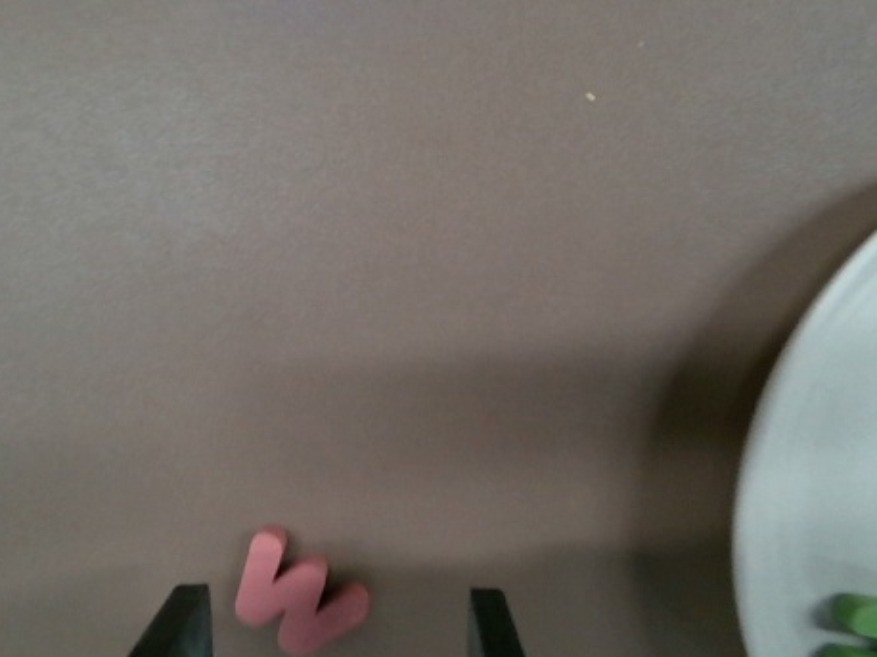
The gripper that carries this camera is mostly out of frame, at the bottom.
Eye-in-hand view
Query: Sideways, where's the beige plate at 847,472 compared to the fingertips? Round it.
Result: right by 13 centimetres
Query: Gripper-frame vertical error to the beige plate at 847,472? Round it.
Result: up by 3 centimetres
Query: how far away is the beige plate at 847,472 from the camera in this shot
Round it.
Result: 19 centimetres
